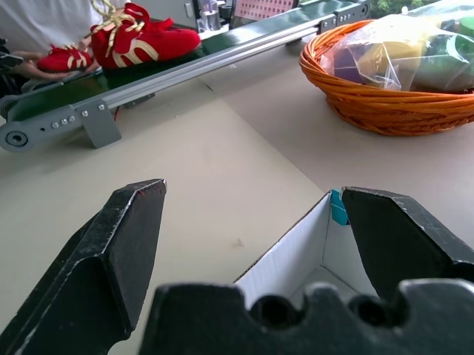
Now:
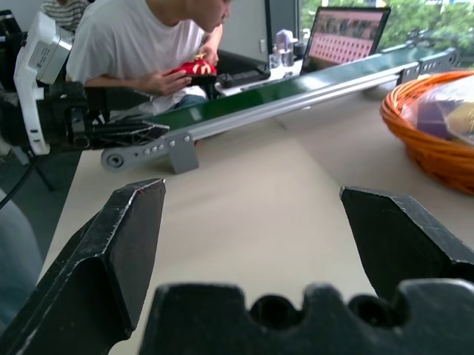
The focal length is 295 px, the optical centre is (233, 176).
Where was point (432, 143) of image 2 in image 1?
[345, 86]
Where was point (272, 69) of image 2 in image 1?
[200, 34]
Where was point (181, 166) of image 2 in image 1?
[101, 140]
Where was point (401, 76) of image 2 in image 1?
[320, 28]
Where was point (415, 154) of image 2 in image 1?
[333, 101]
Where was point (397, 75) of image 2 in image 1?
[316, 28]
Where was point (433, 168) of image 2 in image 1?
[350, 113]
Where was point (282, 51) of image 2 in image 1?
[207, 13]
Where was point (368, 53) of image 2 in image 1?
[290, 9]
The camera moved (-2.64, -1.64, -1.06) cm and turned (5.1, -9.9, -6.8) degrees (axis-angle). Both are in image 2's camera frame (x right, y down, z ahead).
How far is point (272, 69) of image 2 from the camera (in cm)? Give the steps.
Match in image 1: (200, 34)
Lens distortion: small
With the camera's turn undone = (200, 34) rotated by (-5.1, 9.9, 6.8) degrees = (266, 65)
Parallax in x = 266 - 272 = -6 px, too small to triangulate
Estimated depth ≈ 121.1 cm
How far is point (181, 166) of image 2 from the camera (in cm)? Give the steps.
Match in image 1: (101, 140)
Lens distortion: small
With the camera's turn undone = (101, 140) rotated by (-5.1, 9.9, 6.8) degrees = (162, 156)
Parallax in x = 162 - 181 = -19 px
Pixels from centre = 162 - 233 = -71 px
Depth = (focal length · move right - pixels from centre · move ahead) / parallax = (295 · (-2.64) - (-71) · (-1.06)) / (-19) = (-778.8 - 75.26) / (-19) = -854.06 / (-19) = 45.0 cm
